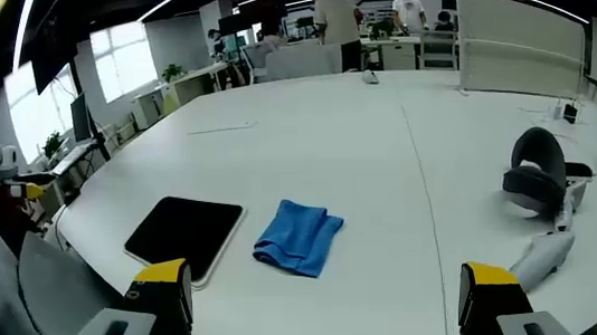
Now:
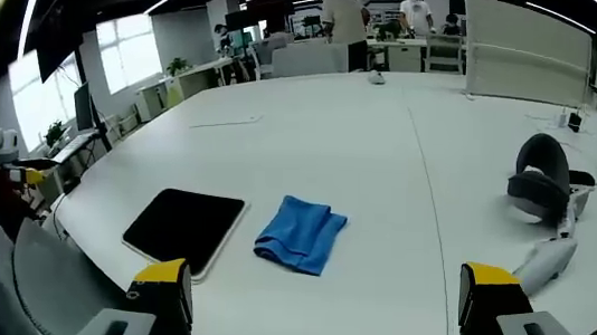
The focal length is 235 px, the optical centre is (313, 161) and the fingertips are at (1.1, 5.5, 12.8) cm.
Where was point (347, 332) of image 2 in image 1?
[344, 333]
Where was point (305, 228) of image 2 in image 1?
[302, 231]
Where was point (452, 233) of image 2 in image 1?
[448, 232]
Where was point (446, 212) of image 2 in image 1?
[442, 210]
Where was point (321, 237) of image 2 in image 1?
[318, 239]
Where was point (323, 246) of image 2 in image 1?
[320, 248]
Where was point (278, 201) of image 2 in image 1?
[275, 206]
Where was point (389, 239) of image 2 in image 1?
[385, 239]
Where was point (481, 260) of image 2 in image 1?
[480, 260]
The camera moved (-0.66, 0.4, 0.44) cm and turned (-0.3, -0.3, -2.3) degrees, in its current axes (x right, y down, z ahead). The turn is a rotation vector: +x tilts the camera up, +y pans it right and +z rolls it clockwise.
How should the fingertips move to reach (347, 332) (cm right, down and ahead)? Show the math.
In image 1: (344, 333)
Lens distortion: too large to triangulate
Estimated depth ≈ 18.6 cm
Right of the camera ≈ 3.3 cm
Down from the camera ≈ 17.0 cm
Offset = (right, down, depth) - fingertips = (3.3, 17.0, 18.6) - (1.1, 5.5, 12.8) = (2.2, 11.5, 5.8) cm
Between the fingers? no
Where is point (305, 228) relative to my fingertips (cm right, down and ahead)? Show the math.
In image 1: (302, 231)
Lens distortion: small
Without the rotation = (302, 231) rotated by (0.3, 0.3, 2.3) degrees = (300, 229)
Parallax in x = 300 - 305 = -5 px, too small to triangulate
Estimated depth ≈ 29.7 cm
Right of the camera ≈ -1.1 cm
Down from the camera ≈ 8.7 cm
Offset = (right, down, depth) - fingertips = (-1.1, 8.7, 29.7) - (1.1, 5.5, 12.8) = (-2.2, 3.2, 16.9) cm
Between the fingers? no
